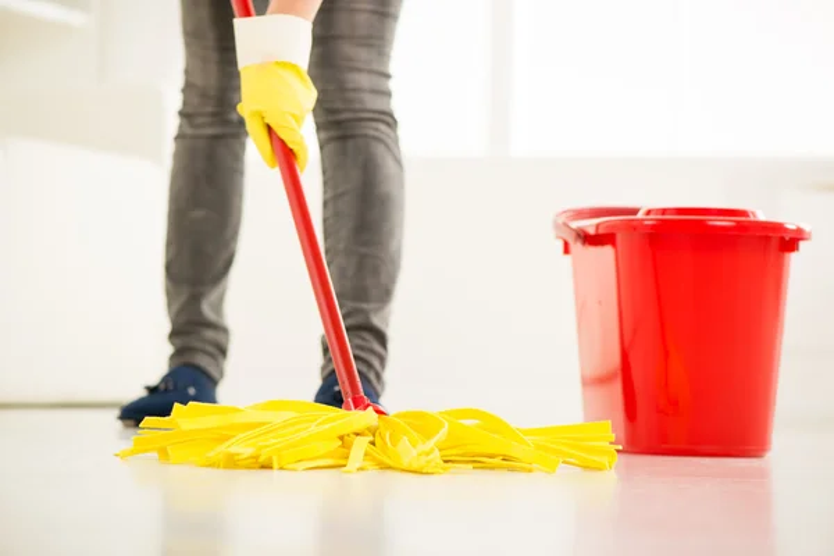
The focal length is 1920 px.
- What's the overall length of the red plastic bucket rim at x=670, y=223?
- 0.31 meters
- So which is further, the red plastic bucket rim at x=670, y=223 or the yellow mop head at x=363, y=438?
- The red plastic bucket rim
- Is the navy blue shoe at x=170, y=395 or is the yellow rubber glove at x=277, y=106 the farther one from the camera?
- The navy blue shoe
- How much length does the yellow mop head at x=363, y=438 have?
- 0.50 meters
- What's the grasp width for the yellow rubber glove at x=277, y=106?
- 0.09 meters
